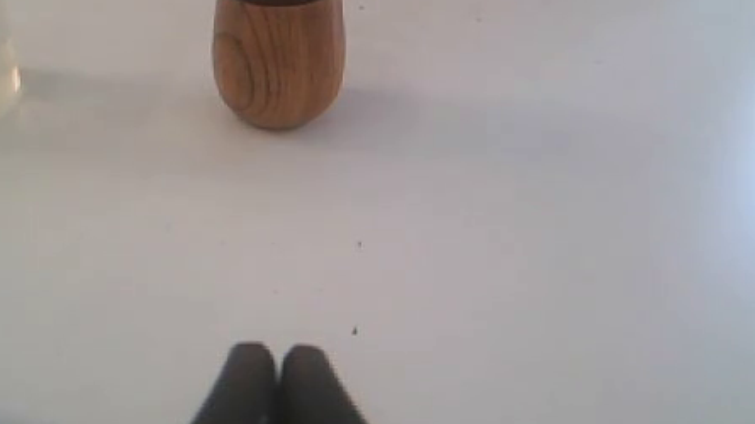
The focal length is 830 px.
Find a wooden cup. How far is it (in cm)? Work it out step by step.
Position in the image: (280, 44)
Edges: (212, 46), (345, 46)
Span in pixels = 345 - 212 = 133 px
True span ≈ 7.6 cm
Distance from the camera = focal length × true span / span in pixels = 830 × 7.6 / 133 = 47.4 cm
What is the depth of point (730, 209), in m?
0.438
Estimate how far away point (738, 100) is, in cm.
53.3
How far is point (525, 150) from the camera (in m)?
0.486
